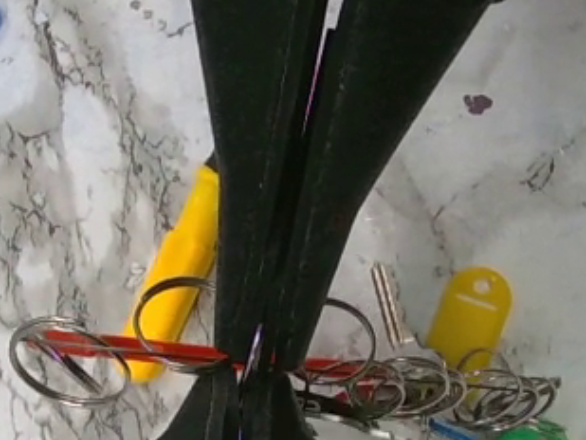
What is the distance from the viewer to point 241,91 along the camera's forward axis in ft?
0.339

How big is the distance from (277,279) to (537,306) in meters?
0.150

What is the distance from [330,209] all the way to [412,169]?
16.0 cm

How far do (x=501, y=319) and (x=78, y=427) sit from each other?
16.3 cm

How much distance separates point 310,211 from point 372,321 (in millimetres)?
153

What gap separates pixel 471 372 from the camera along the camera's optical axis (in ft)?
0.782

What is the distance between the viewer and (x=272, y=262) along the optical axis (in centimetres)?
12.2

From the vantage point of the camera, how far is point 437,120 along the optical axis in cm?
26.9

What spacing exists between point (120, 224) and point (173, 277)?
0.045m

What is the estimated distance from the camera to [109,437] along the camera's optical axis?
276 millimetres

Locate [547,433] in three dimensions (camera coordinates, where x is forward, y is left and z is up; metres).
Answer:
(0.231, -0.081, -0.068)

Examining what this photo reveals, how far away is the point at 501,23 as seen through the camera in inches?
10.66

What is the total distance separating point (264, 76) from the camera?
102 mm

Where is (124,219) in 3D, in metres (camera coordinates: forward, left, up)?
(0.294, 0.067, 0.000)

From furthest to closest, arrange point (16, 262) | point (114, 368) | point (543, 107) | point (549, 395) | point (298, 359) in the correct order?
point (16, 262), point (114, 368), point (543, 107), point (549, 395), point (298, 359)

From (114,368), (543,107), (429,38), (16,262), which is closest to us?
(429,38)

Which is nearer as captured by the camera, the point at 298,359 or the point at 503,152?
the point at 298,359

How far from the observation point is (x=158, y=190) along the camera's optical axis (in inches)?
11.51

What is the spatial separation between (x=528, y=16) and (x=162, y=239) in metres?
0.156

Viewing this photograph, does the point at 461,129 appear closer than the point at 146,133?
Yes

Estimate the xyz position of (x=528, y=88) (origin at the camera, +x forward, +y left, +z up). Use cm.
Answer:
(26.3, -8.1, 4.5)

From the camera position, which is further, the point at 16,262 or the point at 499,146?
the point at 16,262

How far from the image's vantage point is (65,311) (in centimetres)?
29.2
